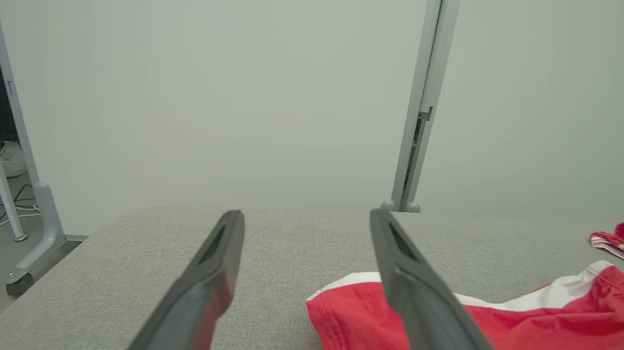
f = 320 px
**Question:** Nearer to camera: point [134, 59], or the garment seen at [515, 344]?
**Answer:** The garment seen at [515, 344] is closer.

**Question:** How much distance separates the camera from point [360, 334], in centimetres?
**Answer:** I'd say 21.3 cm.

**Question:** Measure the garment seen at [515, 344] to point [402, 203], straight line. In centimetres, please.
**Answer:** They're about 69.7 cm apart.

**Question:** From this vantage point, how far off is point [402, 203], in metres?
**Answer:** Estimated at 0.910 m.

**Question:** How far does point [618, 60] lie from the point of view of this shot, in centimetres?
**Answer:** About 76.1 cm from the camera.

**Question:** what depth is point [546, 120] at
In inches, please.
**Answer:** It's about 32.0 in away.

